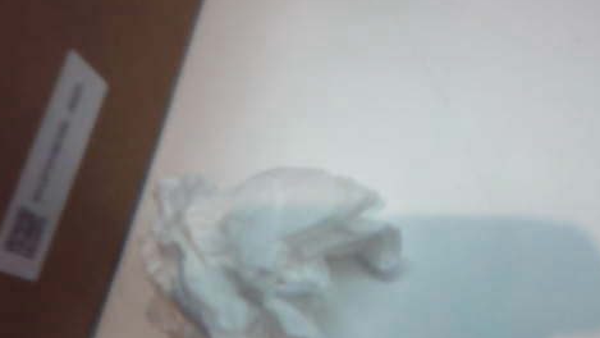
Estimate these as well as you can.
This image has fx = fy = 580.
How long is the white label at pixel x=47, y=164 from one end to the other? (Unit: centimeters) around 4.3 centimeters
